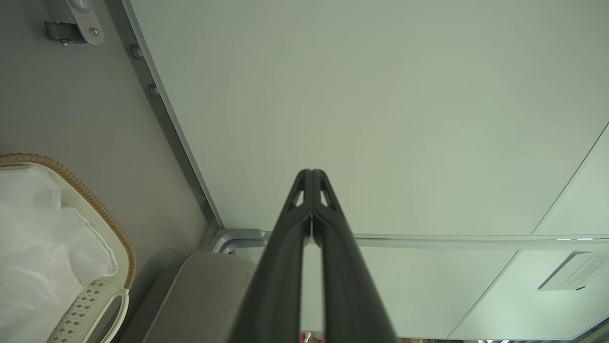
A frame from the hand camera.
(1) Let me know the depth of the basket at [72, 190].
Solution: 31.9 cm
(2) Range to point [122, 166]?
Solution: 54.8 cm
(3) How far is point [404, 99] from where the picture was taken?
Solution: 53.9 cm
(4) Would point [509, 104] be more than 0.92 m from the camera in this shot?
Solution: nope
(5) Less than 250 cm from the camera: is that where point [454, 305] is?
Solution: yep
